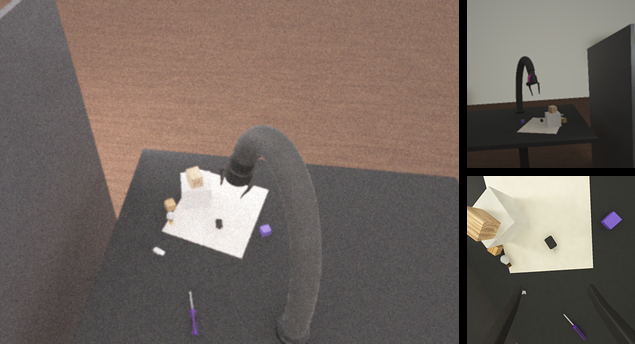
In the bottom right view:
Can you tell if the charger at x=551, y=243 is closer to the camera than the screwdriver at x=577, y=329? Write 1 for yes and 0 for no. 1
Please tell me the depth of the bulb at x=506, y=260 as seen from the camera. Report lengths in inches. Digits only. 12.2
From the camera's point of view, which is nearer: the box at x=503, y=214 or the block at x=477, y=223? block
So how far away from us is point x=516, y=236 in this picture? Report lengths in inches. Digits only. 11.9
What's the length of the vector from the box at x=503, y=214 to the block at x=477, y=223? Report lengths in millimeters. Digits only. 52
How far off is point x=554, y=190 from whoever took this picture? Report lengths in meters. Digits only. 0.250
